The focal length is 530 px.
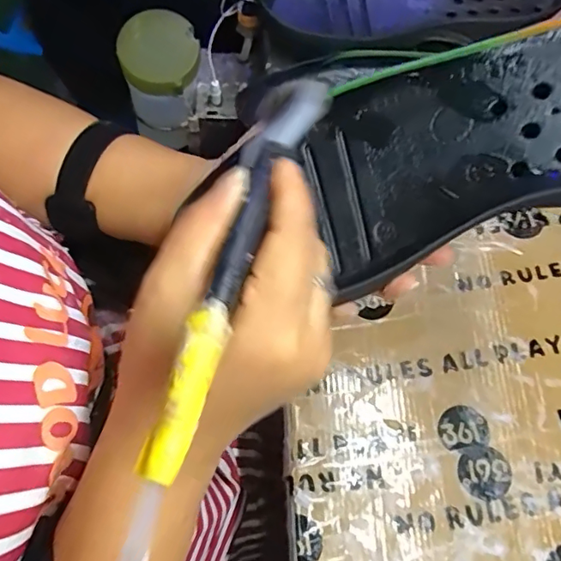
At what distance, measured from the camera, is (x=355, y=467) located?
1.155ft

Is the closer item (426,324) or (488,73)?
(488,73)

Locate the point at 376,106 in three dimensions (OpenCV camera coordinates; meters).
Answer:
(0.048, -0.088, 0.274)

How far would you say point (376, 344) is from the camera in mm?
384

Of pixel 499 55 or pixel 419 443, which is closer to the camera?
pixel 499 55

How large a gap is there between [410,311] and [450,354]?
41mm

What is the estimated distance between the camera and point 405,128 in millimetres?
271

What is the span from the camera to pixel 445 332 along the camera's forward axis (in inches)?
15.34

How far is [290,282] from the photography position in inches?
6.77

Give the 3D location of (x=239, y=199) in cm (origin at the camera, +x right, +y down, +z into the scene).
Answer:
(-1.5, -2.9, 19.3)

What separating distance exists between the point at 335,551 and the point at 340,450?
61 mm

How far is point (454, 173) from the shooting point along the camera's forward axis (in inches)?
10.22

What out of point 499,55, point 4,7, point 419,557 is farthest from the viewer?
point 4,7

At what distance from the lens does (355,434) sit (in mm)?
361

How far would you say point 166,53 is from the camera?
0.471 m

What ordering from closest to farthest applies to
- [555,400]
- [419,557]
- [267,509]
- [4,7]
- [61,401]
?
1. [61,401]
2. [419,557]
3. [555,400]
4. [267,509]
5. [4,7]

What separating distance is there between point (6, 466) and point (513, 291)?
0.354m

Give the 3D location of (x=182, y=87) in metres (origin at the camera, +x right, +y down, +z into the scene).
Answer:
(-0.089, -0.173, 0.475)

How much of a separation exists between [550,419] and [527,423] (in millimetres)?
17

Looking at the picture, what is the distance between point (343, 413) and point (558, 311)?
17.6cm

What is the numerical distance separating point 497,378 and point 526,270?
0.088 m

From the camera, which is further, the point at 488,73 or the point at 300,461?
the point at 300,461

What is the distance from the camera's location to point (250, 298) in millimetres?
169
